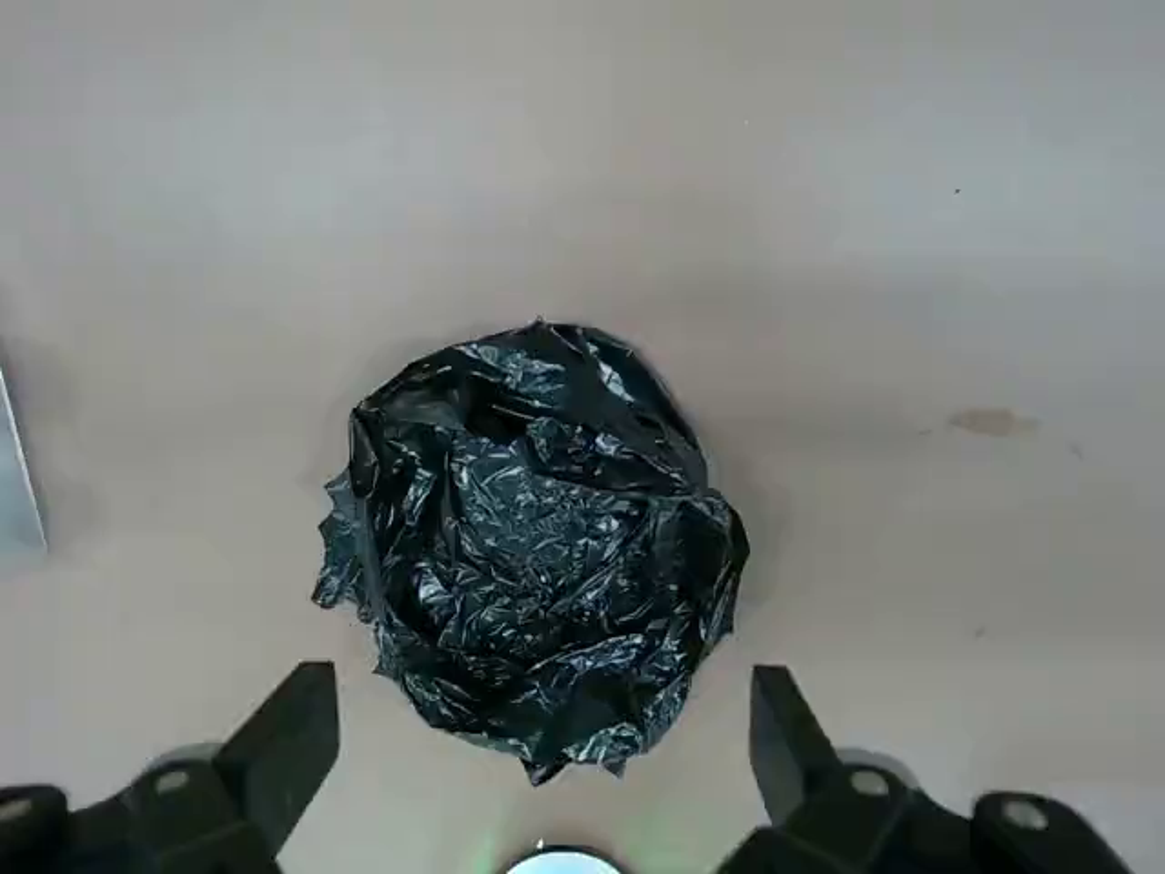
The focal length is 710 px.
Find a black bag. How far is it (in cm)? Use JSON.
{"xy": [536, 550], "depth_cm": 60.8}
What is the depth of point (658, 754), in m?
0.682
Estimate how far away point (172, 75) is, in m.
0.495
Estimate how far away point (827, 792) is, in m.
0.095
